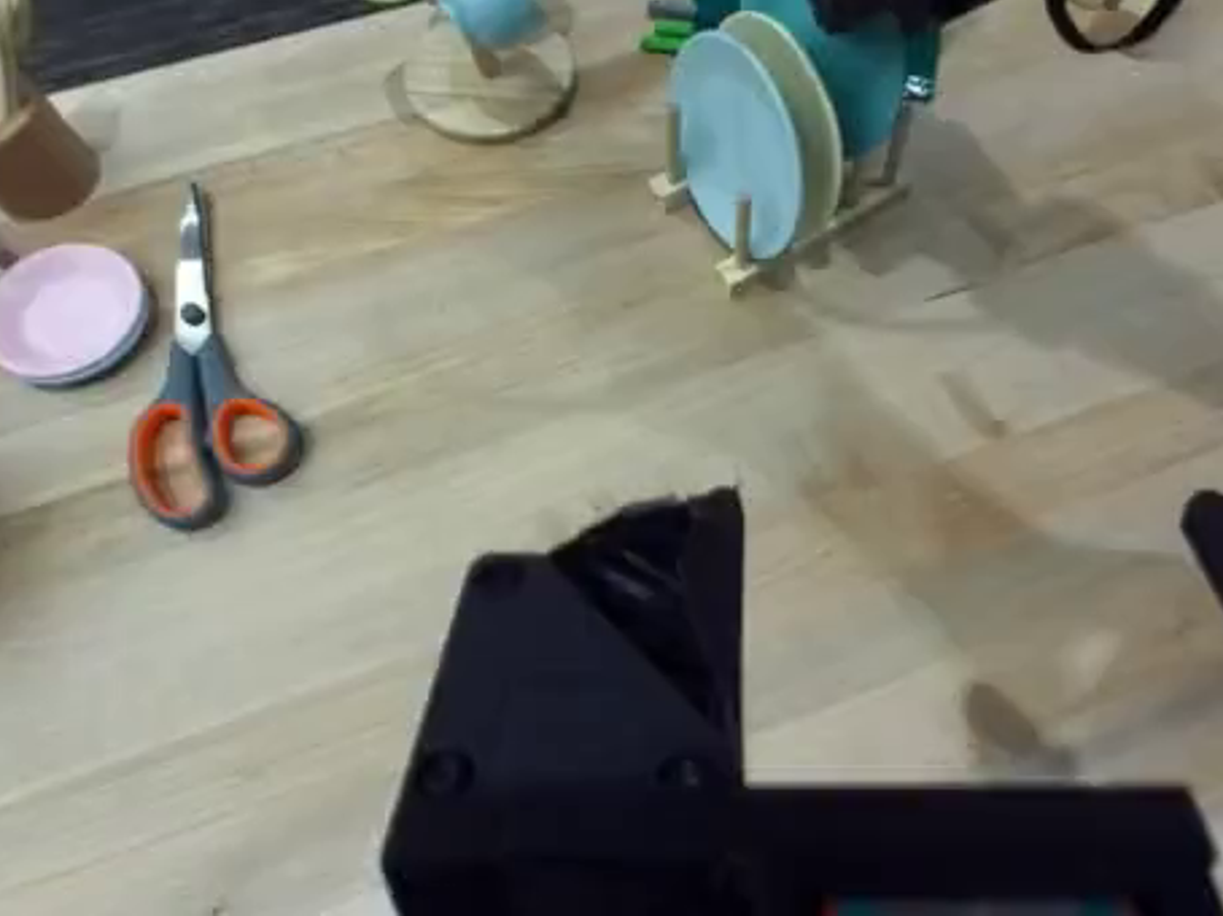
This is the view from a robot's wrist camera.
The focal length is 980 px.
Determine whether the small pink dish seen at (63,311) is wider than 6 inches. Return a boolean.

false

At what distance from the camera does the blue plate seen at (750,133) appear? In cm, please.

46.8

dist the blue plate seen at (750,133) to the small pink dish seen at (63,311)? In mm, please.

369

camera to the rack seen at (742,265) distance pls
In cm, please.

52.2

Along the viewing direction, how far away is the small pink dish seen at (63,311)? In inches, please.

20.1

